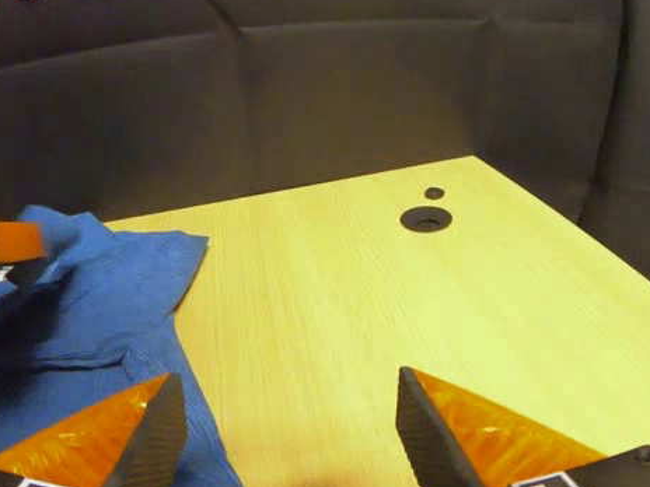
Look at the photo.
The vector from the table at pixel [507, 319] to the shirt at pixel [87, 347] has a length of 312 mm.
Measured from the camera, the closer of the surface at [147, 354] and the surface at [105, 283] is the surface at [147, 354].
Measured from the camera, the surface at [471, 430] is 107 mm away.
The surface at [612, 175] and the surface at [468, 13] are 386 mm apart.
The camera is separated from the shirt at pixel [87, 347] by 308 mm.
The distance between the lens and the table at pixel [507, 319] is 292 mm.
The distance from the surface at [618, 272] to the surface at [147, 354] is 367 mm.
